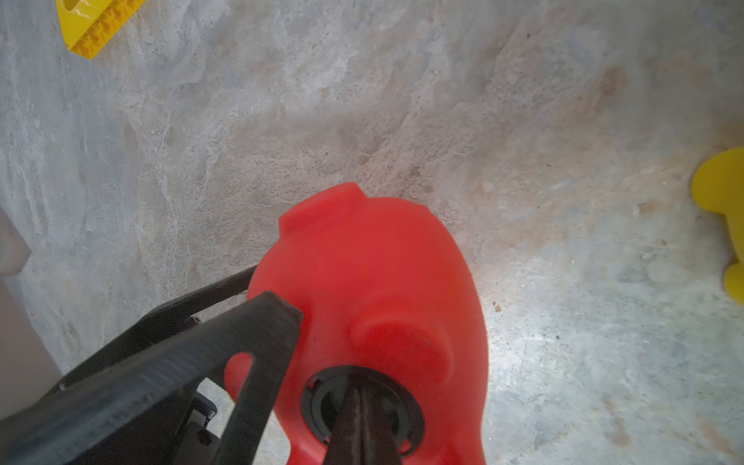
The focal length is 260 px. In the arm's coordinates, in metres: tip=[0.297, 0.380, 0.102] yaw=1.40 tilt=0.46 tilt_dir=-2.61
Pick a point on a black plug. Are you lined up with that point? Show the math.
Black plug: at (317, 402)
Spot straight below the gripper: (402, 308)
Error right in the picture ≈ -0.012 m
Error up in the picture ≈ 0.003 m
Picture right, in the arm's axes = (cos(yaw), sin(yaw)) = (cos(1.40), sin(1.40)) = (0.170, 0.985)
Picture up, in the arm's axes = (-sin(yaw), cos(yaw)) = (-0.985, 0.170)
Move = error right × picture right + error up × picture up = -0.012 × (0.170, 0.985) + 0.003 × (-0.985, 0.170) = (-0.005, -0.011) m
New position = tip + move = (0.297, 0.380) + (-0.005, -0.011) = (0.292, 0.369) m
Length of the move = √((-0.005)² + (-0.011)²) = 0.012 m
Lined up (within 0.02 m)? 0.012 < 0.02, so yes
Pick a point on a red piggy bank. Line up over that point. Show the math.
Red piggy bank: at (374, 281)
Spot straight below the gripper: (402, 308)
Error right in the picture ≈ 0.007 m, ignoring height (the point only appears left of the landing spot because of the viewpoint)
Error up in the picture ≈ 0.042 m
Picture right, in the arm's axes = (cos(yaw), sin(yaw)) = (cos(1.40), sin(1.40)) = (0.170, 0.985)
Picture up, in the arm's axes = (-sin(yaw), cos(yaw)) = (-0.985, 0.170)
Move = error right × picture right + error up × picture up = 0.007 × (0.170, 0.985) + 0.042 × (-0.985, 0.170) = (-0.040, 0.014) m
New position = tip + move = (0.297, 0.380) + (-0.040, 0.014) = (0.257, 0.394) m
Length of the move = √((-0.040)² + 0.014²) = 0.042 m
Lined up already (within 0.02 m)? 0.042 ≥ 0.02, so no
